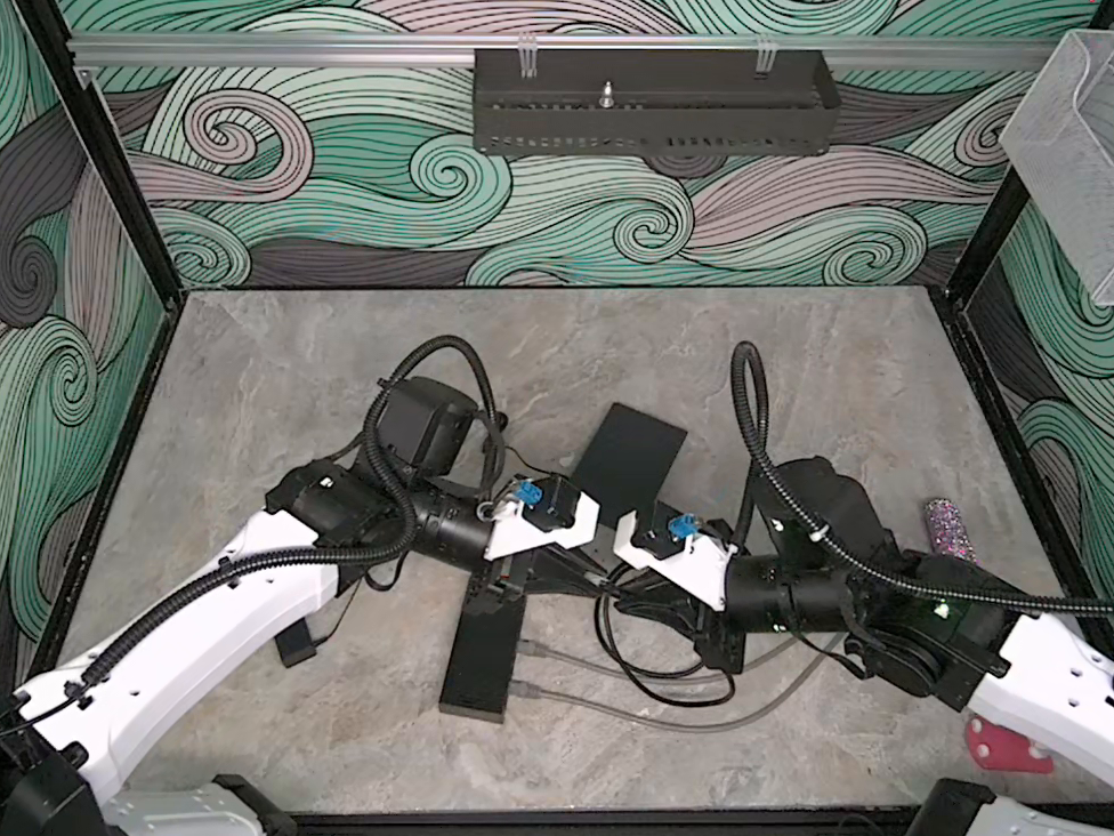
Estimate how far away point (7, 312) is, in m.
0.907
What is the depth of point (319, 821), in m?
0.790
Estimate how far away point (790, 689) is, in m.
0.870
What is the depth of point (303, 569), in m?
0.513
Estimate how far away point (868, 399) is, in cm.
112.9
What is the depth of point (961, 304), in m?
1.286
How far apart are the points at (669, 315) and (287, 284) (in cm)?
58.9
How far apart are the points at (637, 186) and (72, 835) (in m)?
0.970
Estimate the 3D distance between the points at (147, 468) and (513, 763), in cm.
57.6
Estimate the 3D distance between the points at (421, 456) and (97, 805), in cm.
28.2
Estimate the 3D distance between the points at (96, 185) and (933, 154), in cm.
111.8
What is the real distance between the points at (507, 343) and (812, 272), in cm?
48.7
